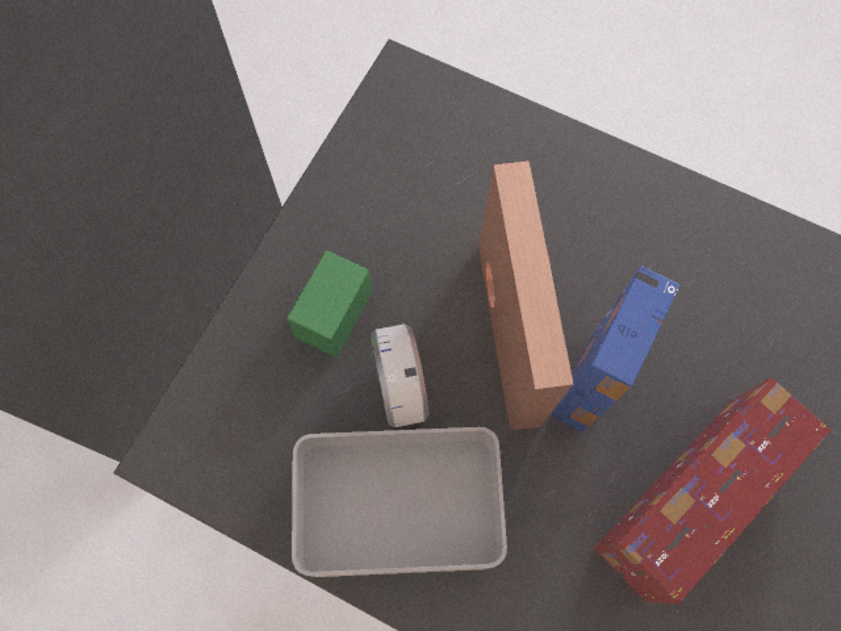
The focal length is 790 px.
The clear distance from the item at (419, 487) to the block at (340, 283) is 7.9 cm.
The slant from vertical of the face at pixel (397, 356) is 83 deg.
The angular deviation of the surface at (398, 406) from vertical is 39 deg.
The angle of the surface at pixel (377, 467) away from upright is 90 deg.
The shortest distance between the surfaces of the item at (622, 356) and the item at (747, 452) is 7.4 cm.
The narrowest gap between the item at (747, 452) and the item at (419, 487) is 7.9 cm.
